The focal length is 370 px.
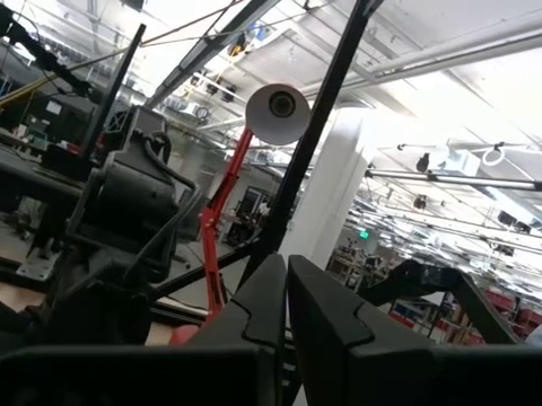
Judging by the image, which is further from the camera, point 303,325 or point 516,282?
point 516,282

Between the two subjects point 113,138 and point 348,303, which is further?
point 113,138

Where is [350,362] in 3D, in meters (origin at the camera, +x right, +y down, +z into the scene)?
(0.012, 0.025, 0.058)

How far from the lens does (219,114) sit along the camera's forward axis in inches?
219.56

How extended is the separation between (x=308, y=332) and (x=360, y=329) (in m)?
0.020

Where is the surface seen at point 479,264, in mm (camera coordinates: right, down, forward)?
(3127, 929, 5615)

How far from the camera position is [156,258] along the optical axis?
227mm

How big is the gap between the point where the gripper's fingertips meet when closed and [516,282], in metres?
6.595

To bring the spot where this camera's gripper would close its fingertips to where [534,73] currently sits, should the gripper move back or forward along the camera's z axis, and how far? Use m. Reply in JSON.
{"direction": "forward", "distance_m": 2.970}

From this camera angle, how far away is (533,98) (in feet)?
11.041

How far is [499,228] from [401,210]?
136.0cm

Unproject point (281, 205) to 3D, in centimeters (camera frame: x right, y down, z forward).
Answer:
(2.5, 0.7, 91.9)

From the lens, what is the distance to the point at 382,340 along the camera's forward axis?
60 millimetres

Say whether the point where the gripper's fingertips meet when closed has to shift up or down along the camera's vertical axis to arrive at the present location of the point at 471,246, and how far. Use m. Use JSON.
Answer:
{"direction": "down", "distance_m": 0.636}

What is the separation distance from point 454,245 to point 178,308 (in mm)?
5646

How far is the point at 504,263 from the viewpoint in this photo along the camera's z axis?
18.085ft

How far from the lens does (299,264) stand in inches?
3.82

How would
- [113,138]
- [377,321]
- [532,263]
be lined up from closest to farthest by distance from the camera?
[377,321] → [113,138] → [532,263]

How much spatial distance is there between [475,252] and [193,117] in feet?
15.508

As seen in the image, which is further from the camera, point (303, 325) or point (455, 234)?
point (455, 234)

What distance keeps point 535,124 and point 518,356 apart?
4.552 metres

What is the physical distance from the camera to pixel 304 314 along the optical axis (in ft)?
0.273

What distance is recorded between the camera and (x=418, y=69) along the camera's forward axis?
11.170 ft

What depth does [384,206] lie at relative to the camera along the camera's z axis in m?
5.854

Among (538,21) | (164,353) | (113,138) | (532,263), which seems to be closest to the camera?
(164,353)

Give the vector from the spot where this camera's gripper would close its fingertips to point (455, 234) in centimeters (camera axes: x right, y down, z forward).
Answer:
(276.6, 45.0, 550.7)

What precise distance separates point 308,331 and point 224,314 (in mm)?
23
